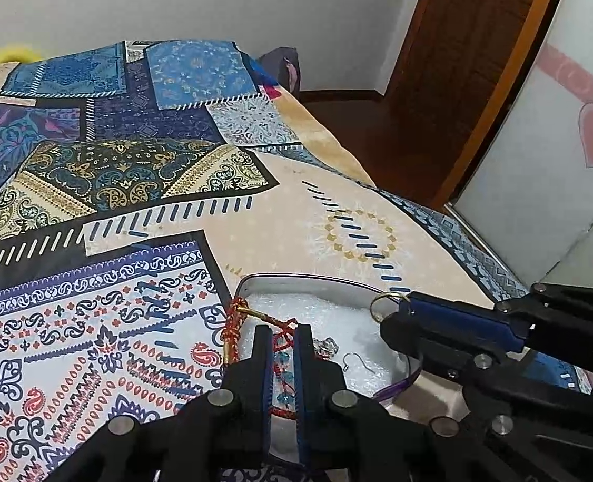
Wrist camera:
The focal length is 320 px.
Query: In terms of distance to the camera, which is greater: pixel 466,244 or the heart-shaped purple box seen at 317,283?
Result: pixel 466,244
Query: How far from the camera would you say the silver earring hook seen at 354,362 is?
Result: 15.0 centimetres
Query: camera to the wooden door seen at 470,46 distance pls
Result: 134.1 centimetres
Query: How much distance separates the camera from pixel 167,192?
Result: 23.1 centimetres
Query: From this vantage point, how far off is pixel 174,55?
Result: 53.9 centimetres
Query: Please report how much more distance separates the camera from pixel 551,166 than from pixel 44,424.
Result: 69.2 centimetres
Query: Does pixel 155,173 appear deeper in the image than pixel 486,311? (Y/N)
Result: Y
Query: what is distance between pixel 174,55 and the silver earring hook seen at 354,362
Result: 64.2 centimetres
